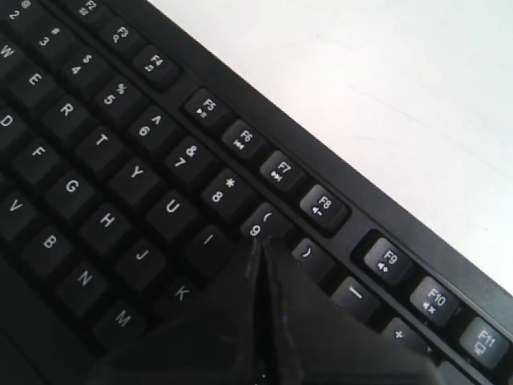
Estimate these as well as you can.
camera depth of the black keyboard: 15 centimeters
